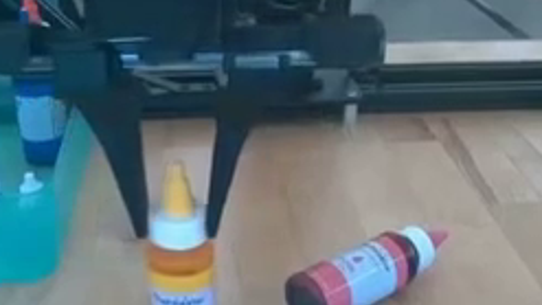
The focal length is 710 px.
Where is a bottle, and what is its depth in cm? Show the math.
Location: (352, 279)
Opposite edges: (358, 249), (381, 299)
Span in the image = sqrt((381 - 358)^2 + (299 - 249)^2) = 55 px
Actual span: about 3.2 cm
Distance = focal length * actual span / span in the image = 710 * 3.2 / 55 = 41.3 cm
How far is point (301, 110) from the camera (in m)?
0.655
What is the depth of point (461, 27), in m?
3.256
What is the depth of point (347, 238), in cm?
48.8
